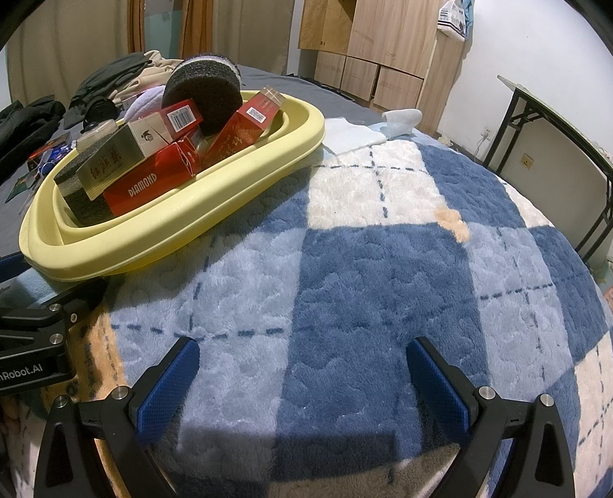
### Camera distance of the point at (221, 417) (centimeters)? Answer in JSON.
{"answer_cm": 8.4}

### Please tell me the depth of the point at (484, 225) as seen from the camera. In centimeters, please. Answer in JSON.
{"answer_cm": 16.0}

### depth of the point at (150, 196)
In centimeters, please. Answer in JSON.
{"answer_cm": 13.5}

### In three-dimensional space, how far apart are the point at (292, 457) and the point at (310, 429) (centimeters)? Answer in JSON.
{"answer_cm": 1.5}

